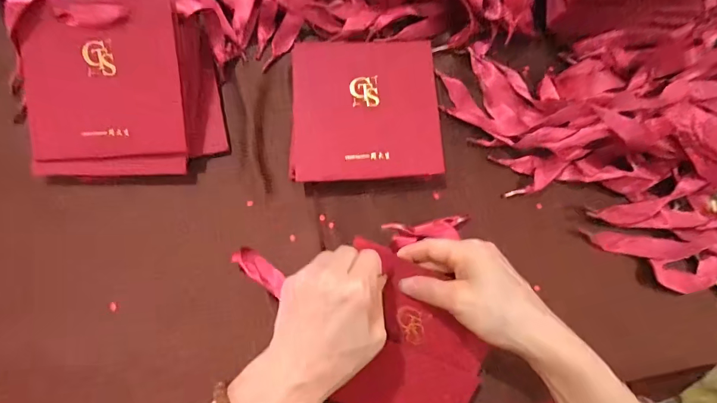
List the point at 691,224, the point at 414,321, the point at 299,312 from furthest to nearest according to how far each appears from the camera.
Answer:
the point at 691,224
the point at 414,321
the point at 299,312

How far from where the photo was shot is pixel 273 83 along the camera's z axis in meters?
0.424

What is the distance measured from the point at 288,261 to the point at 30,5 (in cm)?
31.4

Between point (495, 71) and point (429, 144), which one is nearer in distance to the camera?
point (429, 144)

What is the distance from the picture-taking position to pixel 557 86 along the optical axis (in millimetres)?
412

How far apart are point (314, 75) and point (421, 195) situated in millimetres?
156

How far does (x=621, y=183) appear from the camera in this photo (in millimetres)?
402

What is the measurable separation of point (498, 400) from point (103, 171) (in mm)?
489

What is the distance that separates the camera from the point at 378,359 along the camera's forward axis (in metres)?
0.341

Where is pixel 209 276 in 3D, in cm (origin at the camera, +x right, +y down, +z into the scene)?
(-15.0, 7.6, 40.4)

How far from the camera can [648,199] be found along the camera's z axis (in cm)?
39.6

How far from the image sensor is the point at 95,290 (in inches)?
17.05

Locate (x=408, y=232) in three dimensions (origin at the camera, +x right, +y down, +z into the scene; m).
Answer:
(0.043, 0.026, 0.346)

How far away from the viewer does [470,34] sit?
17.09 inches

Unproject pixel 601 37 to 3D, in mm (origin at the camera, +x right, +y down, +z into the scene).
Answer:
(256, -173, 422)

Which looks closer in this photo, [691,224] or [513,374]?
[513,374]

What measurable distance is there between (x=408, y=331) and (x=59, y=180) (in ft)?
1.155

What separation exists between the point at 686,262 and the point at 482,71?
0.276 m

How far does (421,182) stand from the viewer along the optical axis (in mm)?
396

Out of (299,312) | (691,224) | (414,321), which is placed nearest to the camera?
(299,312)

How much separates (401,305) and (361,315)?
3.30 inches

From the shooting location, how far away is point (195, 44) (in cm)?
39.2
